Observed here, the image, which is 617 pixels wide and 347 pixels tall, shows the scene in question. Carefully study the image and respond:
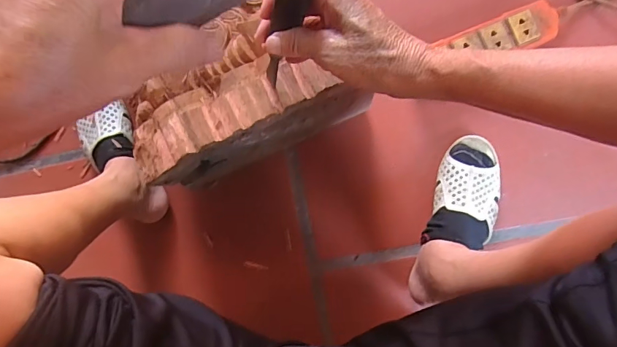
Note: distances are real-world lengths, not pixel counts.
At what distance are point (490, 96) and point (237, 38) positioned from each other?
0.265m

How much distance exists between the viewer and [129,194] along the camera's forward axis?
0.546m

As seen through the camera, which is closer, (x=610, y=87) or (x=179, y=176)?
(x=610, y=87)

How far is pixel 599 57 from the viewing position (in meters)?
0.240

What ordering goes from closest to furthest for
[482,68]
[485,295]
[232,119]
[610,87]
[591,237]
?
1. [610,87]
2. [482,68]
3. [591,237]
4. [485,295]
5. [232,119]

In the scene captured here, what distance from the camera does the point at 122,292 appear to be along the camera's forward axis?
33.6 cm

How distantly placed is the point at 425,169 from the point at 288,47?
367 millimetres

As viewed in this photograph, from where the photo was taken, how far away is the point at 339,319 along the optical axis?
645 mm

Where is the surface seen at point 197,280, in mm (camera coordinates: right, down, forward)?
(-176, 169, 642)

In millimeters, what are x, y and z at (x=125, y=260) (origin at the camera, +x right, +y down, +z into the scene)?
(-289, 138, 635)

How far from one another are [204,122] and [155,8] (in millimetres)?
236

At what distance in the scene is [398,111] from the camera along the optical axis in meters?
0.627

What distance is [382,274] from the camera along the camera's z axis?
63.1 cm

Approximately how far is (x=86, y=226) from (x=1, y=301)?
0.566ft

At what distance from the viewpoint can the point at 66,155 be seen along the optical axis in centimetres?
67.1

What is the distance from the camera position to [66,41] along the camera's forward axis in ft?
0.493

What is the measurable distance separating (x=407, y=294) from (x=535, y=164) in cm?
26.8

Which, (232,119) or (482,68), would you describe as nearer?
(482,68)

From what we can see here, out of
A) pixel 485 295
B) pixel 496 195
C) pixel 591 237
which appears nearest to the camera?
pixel 591 237

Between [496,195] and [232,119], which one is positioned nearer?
[232,119]

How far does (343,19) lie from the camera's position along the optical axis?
292 millimetres

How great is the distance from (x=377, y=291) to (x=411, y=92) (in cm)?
41.4

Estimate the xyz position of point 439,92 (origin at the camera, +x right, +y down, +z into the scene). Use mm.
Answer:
(88, -54, 287)
